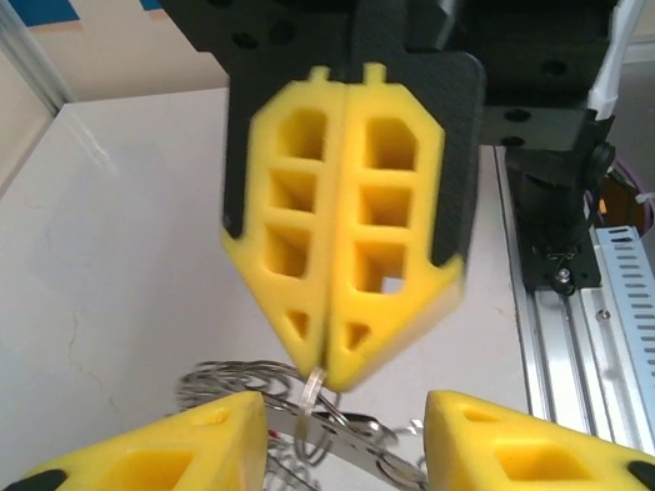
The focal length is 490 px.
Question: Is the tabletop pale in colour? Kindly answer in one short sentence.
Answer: Yes, the tabletop is pale in colour.

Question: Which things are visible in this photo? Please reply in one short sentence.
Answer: The photo shows yellow gripper fingers, black robot parts, a pile of shiny metal items, a pale tabletop and metal rails.

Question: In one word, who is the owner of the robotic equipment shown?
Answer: Unknown

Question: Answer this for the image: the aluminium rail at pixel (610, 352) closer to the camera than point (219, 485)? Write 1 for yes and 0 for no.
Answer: 0

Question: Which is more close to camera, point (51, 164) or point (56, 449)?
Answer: point (56, 449)

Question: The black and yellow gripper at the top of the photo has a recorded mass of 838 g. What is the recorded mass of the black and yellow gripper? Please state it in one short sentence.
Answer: The recorded mass of the gripper is 838 g.

